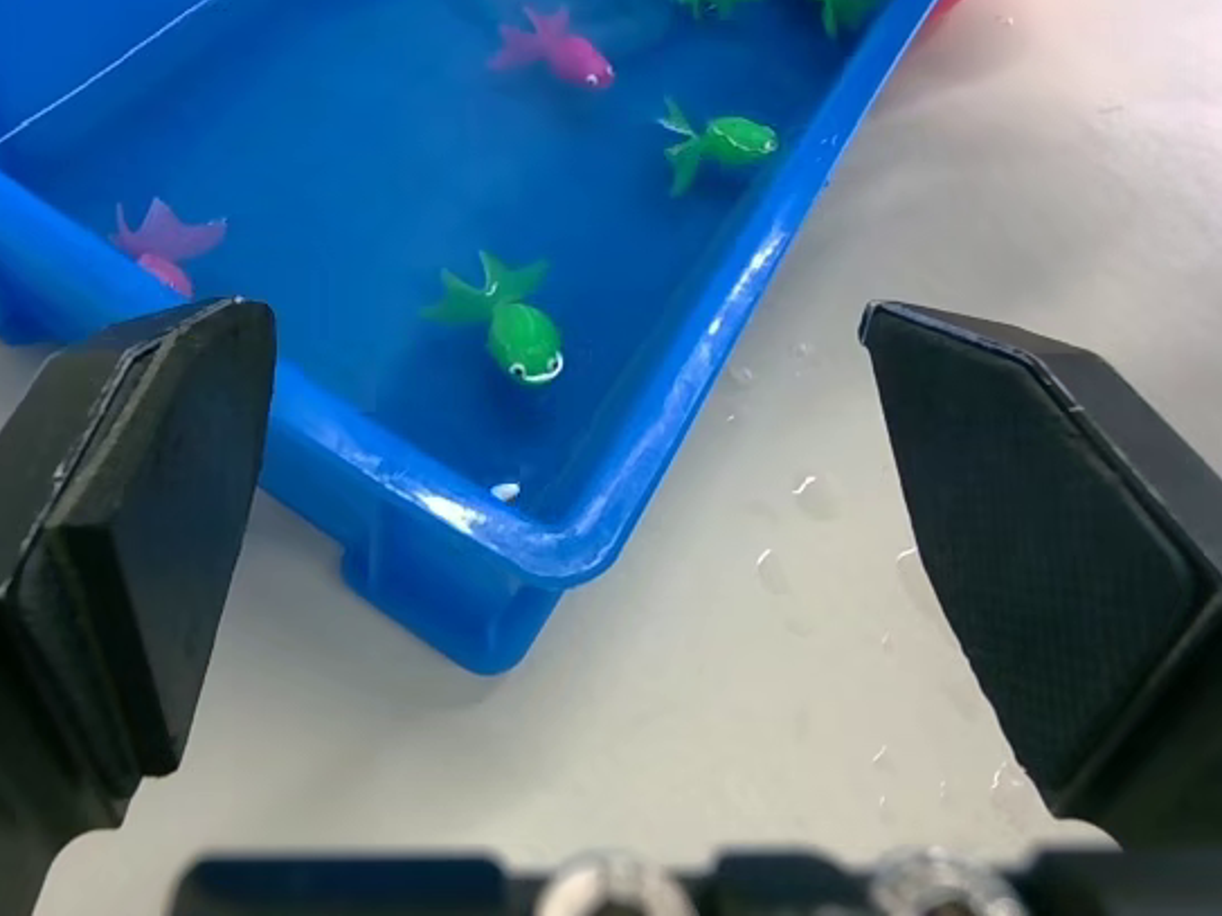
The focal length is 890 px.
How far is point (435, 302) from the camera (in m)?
0.237
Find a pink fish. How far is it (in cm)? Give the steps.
Location: (572, 55)
Edges: (502, 34), (599, 53)
Apparent size = √((599 − 502)² + (53 − 34)²) = 99 px
Physical size ≈ 3.3 cm
Depth = focal length × physical size ÷ apparent size = 890 × 3.3 ÷ 99 = 29.7 cm
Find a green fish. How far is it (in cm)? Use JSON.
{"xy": [523, 340], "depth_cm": 22.2}
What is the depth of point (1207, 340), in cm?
32.8
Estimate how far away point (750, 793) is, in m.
0.206
